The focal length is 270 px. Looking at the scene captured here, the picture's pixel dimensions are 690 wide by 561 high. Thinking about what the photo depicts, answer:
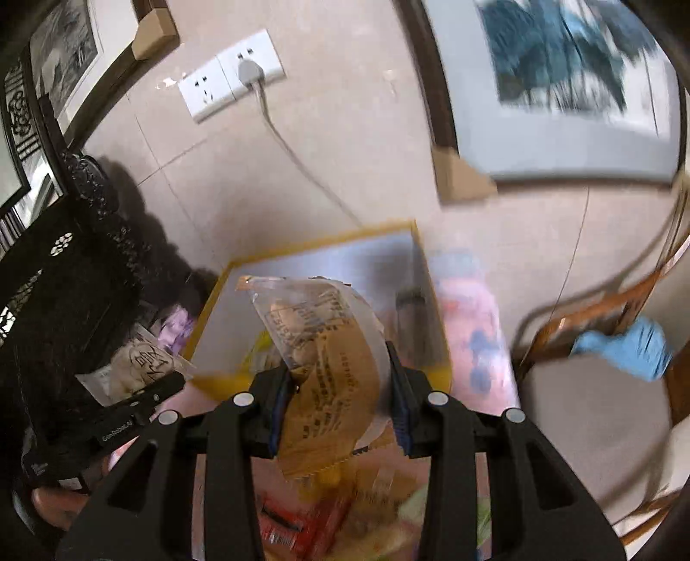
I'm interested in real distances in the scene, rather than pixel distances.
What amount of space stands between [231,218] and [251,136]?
16.7cm

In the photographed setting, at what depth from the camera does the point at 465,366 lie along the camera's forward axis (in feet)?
0.992

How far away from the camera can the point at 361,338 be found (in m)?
0.103

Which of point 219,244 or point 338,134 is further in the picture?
point 219,244

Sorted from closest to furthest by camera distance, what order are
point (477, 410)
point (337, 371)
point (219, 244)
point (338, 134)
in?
point (337, 371) < point (477, 410) < point (338, 134) < point (219, 244)

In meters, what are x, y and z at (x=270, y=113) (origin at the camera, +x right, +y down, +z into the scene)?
(-0.105, -0.247, 0.320)

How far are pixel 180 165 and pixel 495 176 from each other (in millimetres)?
522

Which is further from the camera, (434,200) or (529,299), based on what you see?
(529,299)

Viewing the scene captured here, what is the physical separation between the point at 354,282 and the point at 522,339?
1.895 feet

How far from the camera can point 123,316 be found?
1.473 feet

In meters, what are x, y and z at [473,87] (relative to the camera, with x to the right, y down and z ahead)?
(0.164, -0.244, 0.234)

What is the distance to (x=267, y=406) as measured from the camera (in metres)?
0.076

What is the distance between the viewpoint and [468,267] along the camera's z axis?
1.394 feet

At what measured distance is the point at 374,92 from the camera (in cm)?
28.8

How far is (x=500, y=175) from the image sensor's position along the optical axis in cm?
31.1

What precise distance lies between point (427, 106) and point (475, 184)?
0.126m

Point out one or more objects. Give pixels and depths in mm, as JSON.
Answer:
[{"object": "brown snack packet", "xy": [327, 367], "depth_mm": 98}]

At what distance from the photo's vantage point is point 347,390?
93 millimetres
